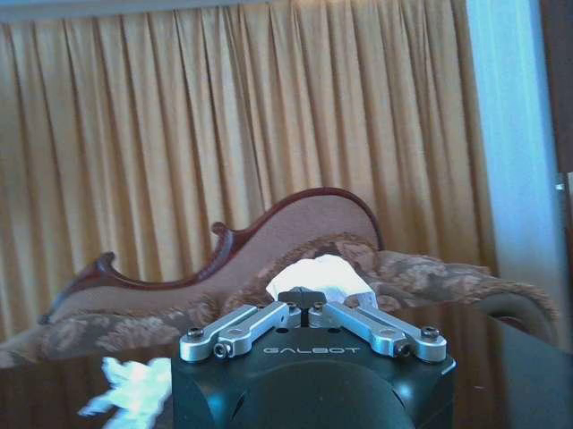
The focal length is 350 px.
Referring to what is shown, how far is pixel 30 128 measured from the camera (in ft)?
7.02

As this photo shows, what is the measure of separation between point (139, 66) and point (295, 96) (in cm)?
101.3

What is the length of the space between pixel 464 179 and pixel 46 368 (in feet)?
8.17

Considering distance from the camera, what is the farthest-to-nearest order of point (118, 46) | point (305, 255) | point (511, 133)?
1. point (118, 46)
2. point (511, 133)
3. point (305, 255)

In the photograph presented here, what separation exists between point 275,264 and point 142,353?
0.99 metres

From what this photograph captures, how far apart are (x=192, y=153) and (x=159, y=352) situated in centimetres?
183.7

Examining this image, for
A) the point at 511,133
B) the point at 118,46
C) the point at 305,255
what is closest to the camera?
the point at 305,255

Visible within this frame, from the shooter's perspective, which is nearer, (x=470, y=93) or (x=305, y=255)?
(x=305, y=255)

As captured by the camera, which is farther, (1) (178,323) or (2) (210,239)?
(2) (210,239)

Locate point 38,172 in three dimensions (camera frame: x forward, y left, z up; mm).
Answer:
(2148, 1524, 276)

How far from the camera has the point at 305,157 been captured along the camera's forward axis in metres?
2.30

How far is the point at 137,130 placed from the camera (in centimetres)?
219.8

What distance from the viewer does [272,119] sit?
229.0 centimetres

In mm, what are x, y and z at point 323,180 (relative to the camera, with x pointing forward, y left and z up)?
(2298, -264, 238)

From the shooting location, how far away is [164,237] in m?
2.21

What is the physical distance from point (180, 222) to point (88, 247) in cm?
60.0

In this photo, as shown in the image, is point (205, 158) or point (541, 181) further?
point (205, 158)

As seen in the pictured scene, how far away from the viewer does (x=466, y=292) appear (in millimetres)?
957

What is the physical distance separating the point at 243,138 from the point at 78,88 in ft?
3.52

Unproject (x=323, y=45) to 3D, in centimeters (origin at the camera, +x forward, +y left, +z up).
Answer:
(231.4, -26.8, 114.1)

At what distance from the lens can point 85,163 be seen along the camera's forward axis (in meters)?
2.18

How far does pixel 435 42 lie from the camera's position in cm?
237.5

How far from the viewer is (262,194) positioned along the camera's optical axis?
2268 mm
